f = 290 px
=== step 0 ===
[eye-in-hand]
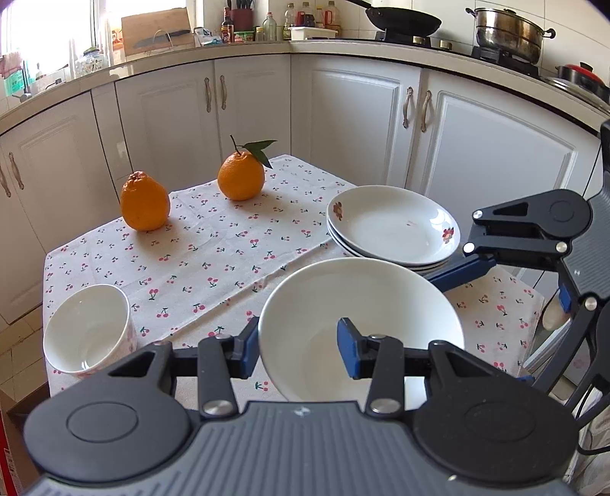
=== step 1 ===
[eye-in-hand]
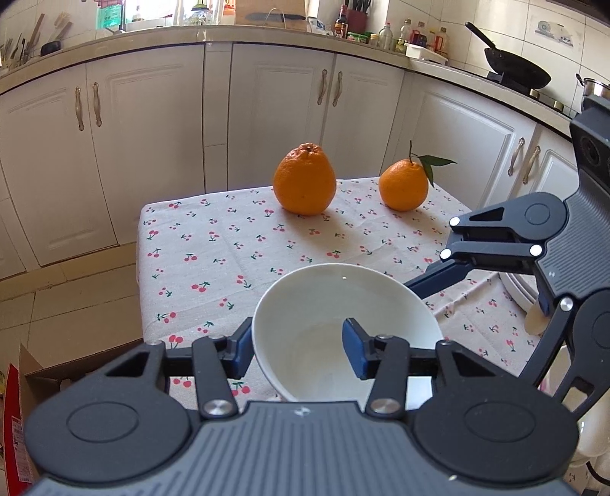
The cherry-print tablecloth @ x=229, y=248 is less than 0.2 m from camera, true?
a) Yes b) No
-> b) No
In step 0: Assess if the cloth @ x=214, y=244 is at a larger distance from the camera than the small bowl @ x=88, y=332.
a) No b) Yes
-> b) Yes
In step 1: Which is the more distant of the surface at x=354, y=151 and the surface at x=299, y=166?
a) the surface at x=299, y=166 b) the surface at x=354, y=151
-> b) the surface at x=354, y=151
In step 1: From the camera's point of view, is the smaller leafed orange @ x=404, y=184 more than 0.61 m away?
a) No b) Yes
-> a) No
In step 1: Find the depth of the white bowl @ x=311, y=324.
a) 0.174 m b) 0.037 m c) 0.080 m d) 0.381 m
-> a) 0.174 m
